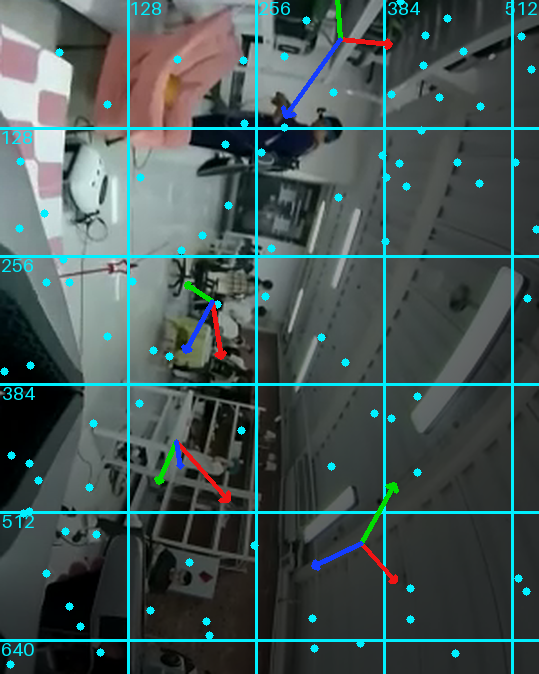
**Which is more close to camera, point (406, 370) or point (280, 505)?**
Point (406, 370).

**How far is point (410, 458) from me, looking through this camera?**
2.29 meters.

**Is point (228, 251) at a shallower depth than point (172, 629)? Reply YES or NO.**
NO.

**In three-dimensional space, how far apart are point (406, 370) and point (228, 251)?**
4.18 meters.

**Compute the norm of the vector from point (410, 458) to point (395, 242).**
2.76 meters.

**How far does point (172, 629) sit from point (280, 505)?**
2.55 meters.

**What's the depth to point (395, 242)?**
3.66 meters.

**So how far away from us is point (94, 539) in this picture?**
1.24 meters.

